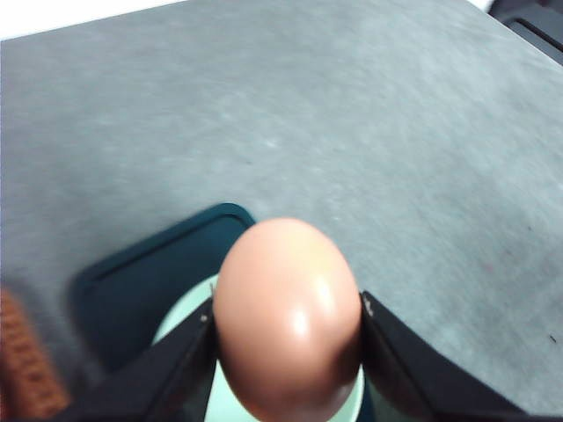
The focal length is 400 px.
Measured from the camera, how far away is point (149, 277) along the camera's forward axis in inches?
13.23

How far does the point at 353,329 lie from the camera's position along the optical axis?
0.341 feet

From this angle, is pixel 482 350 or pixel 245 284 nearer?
pixel 245 284

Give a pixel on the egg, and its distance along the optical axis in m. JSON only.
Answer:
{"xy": [288, 317], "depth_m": 0.096}

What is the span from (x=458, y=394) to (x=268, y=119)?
431mm

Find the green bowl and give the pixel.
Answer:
(181, 310)

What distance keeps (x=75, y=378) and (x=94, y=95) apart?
0.300 meters

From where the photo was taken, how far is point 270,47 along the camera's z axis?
21.98 inches

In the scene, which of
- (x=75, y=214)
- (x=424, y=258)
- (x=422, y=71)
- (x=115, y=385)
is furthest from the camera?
(x=422, y=71)

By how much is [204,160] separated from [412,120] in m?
0.281

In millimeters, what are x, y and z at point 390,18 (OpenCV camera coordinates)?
(162, -319, 669)

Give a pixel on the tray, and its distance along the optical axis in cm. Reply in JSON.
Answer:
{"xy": [142, 281], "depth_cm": 33.3}

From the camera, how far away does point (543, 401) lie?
1.141 feet

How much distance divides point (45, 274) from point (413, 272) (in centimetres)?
32.6

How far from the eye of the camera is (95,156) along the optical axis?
398mm

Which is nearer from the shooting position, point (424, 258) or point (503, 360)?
point (503, 360)

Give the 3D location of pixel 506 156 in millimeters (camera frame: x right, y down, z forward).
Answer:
(279, -71, 527)

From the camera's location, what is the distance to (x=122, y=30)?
0.515 meters

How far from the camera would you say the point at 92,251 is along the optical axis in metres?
0.342

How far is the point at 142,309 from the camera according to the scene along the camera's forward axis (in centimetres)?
32.0
